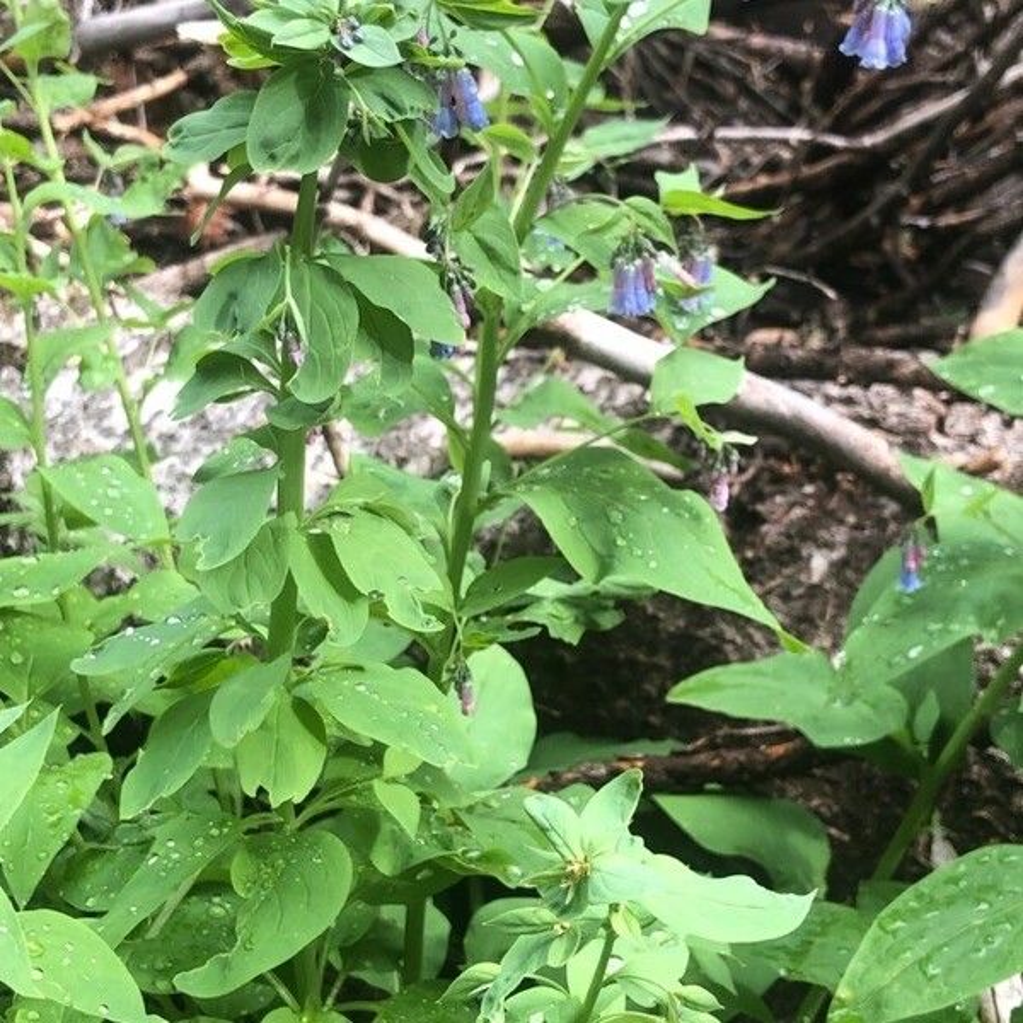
The estimate for the length of the drooping flower at x=459, y=104 is 1.5 cm.
For the green stem at x=290, y=447, the width is 0.5 cm.
Measured point to point, the broad green leaf at x=638, y=531 and the green stem at x=290, y=447 are 9.3 cm apart.
The dead stick at x=645, y=355 is approximately 1.3 cm in width.
In the comparison between the broad green leaf at x=638, y=531 and the dead stick at x=645, y=355, the closer to the camera is the broad green leaf.
